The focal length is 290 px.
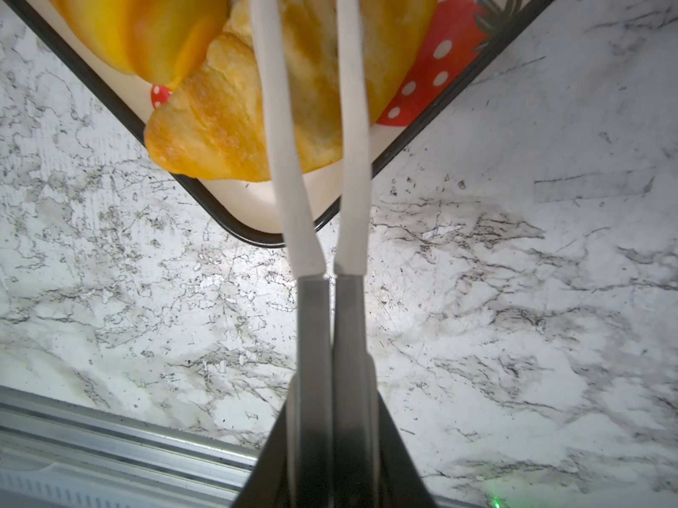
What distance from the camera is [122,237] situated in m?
0.197

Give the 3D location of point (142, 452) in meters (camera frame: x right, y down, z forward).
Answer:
(-0.180, 0.171, 0.266)

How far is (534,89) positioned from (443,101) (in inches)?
1.98

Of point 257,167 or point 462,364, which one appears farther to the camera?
point 462,364

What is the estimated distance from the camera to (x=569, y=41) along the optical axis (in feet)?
0.440

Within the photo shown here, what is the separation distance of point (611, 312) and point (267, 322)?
220 millimetres

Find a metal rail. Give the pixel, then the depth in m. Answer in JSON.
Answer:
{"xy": [75, 449], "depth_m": 0.276}

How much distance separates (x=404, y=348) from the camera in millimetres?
198

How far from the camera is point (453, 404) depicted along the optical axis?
20.9 centimetres

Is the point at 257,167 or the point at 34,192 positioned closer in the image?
the point at 257,167

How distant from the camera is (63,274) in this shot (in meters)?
0.213

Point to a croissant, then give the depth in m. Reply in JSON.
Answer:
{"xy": [215, 132], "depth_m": 0.114}

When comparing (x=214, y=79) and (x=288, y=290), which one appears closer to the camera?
(x=214, y=79)

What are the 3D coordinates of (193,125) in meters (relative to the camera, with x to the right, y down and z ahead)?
(-0.059, -0.050, 0.115)

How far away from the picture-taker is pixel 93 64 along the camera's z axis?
150 mm

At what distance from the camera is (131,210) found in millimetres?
190

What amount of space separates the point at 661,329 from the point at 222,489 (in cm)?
35.5

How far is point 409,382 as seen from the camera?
207mm

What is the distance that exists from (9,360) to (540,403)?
0.429m
